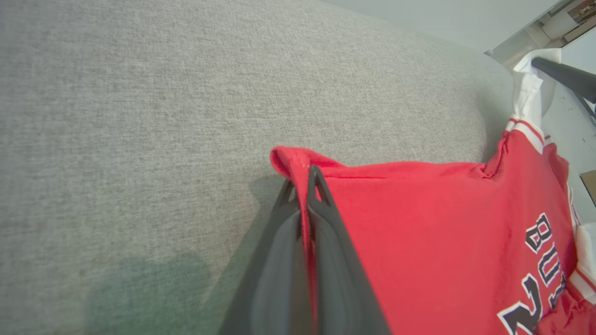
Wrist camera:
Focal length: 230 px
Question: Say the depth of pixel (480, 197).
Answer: 17.4 centimeters

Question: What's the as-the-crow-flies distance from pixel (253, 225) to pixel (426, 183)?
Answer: 12.5 centimeters

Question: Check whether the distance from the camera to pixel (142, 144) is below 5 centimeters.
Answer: no

